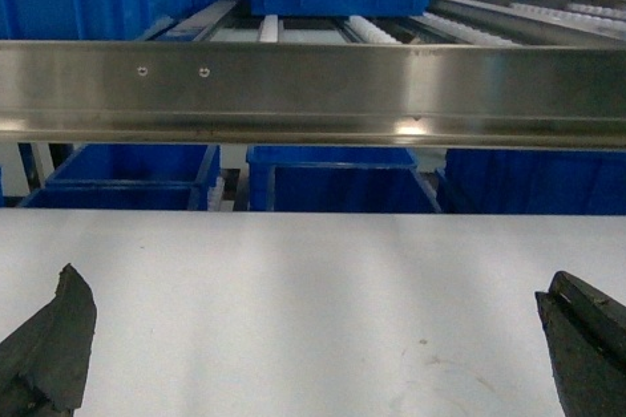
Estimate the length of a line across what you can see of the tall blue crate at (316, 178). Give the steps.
Physical size: about 40.0 cm
Opposite edges: (250, 178), (422, 180)
Size in pixels = sqrt((422 - 250)^2 + (180 - 178)^2) = 172 px
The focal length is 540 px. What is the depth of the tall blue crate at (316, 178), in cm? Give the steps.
Depth = focal length * physical size / size in pixels = 540 * 40.0 / 172 = 125.6 cm
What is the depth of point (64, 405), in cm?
9.2
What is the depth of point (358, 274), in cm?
50.3
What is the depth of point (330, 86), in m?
0.511
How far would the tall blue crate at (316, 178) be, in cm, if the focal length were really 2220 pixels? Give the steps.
Depth = focal length * physical size / size in pixels = 2220 * 40.0 / 172 = 516.3 cm
